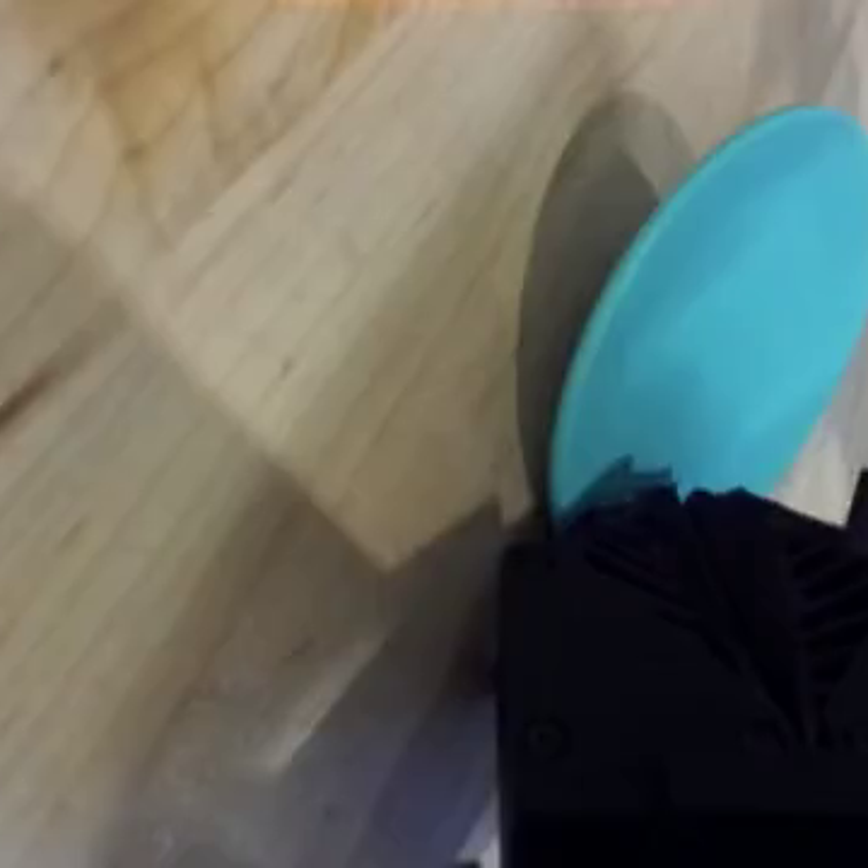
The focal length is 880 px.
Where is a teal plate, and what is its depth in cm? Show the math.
Position in the image: (739, 297)
Opposite edges: (650, 478), (834, 112)
Apparent size = √((834 - 650)² + (478 - 112)²) = 410 px
Physical size ≈ 8.2 cm
Depth = focal length · physical size / apparent size = 880 · 8.2 / 410 = 17.6 cm
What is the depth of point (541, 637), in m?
0.143
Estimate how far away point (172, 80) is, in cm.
9.6
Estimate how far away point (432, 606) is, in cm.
15.1
